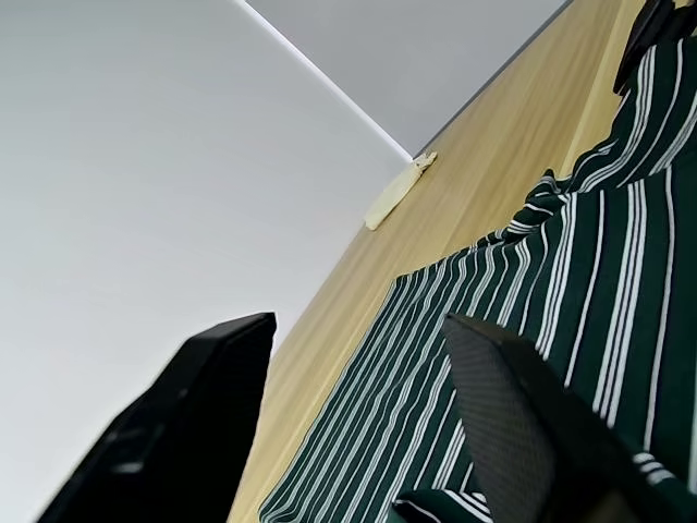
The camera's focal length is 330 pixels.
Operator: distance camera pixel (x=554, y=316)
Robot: Approximately 0.181 metres.
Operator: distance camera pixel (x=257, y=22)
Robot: Approximately 0.852 metres.
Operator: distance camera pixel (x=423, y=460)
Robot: Approximately 0.215 metres.
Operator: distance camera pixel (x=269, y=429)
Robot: Approximately 0.498 metres.
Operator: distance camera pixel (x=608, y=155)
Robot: Approximately 0.224 metres.
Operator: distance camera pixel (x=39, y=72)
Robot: Approximately 0.628 metres.
